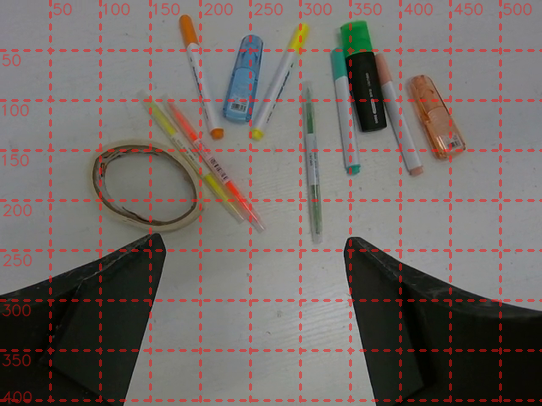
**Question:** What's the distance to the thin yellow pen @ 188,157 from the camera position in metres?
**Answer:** 0.301 m

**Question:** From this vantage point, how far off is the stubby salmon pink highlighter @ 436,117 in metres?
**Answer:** 0.312 m

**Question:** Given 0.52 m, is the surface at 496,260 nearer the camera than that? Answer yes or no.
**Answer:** yes

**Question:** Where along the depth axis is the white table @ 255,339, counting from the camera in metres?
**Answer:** 0.297 m

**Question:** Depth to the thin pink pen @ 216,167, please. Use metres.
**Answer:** 0.301 m

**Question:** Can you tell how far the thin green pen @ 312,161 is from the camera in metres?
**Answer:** 0.307 m

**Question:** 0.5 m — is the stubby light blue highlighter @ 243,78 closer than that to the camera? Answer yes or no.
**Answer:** yes

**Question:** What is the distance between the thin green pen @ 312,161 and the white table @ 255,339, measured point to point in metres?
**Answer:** 0.169 m

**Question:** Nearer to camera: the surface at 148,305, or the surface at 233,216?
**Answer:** the surface at 148,305

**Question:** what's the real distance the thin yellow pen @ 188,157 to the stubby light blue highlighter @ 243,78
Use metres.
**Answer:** 0.089 m

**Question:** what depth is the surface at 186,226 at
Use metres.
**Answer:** 0.303 m

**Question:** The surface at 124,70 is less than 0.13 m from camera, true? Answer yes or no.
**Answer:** no

